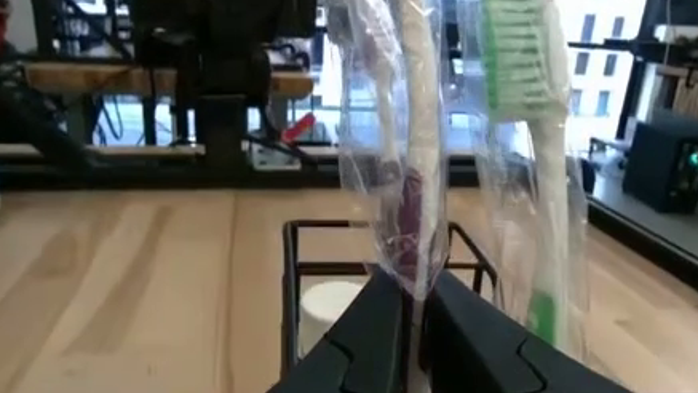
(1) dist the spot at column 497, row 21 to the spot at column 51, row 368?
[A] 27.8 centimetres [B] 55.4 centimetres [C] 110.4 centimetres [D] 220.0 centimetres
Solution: A
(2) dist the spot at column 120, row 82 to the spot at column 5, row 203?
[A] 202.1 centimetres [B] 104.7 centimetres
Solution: B
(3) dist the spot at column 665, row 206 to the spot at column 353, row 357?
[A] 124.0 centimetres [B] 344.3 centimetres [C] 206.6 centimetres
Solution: B
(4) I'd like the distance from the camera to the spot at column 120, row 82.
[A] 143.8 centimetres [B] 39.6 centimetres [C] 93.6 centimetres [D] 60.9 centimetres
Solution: A
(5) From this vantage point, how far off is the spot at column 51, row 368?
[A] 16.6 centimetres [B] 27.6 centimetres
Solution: B
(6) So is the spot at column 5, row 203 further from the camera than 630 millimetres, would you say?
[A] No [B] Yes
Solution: A
